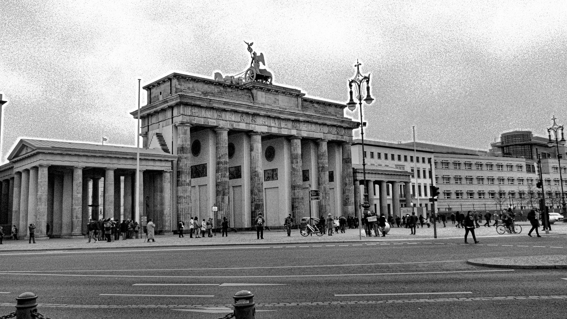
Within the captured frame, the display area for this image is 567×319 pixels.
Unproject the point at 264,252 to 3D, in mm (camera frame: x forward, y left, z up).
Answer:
(23308, 861, -4243)

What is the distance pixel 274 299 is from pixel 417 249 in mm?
14220

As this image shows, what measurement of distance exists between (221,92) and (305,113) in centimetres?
1185

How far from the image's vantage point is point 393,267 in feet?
49.8

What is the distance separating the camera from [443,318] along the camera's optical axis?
306 inches

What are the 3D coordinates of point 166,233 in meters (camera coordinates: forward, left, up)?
(48.53, 11.15, -7.05)

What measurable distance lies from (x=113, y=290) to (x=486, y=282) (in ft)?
27.4

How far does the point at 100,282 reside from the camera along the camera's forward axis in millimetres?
13216

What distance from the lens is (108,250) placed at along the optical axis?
2794cm

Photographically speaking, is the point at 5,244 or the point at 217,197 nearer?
the point at 5,244

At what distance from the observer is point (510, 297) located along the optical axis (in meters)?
9.45

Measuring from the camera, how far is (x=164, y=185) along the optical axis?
49307 millimetres

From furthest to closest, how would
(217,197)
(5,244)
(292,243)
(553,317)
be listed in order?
(217,197)
(5,244)
(292,243)
(553,317)

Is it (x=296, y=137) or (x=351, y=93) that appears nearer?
(x=351, y=93)

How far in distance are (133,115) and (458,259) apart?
4891 cm

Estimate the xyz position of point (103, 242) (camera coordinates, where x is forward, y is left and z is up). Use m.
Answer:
(35.95, 12.75, -5.88)

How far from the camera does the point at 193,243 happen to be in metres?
32.7

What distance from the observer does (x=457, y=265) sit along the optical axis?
601 inches

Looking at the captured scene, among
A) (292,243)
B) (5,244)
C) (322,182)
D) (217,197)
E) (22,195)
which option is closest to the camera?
(292,243)

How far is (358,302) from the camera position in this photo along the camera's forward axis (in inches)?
361

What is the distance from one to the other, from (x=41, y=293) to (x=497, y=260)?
12597 millimetres

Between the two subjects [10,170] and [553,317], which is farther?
[10,170]

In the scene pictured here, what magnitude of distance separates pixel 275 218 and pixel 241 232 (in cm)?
754
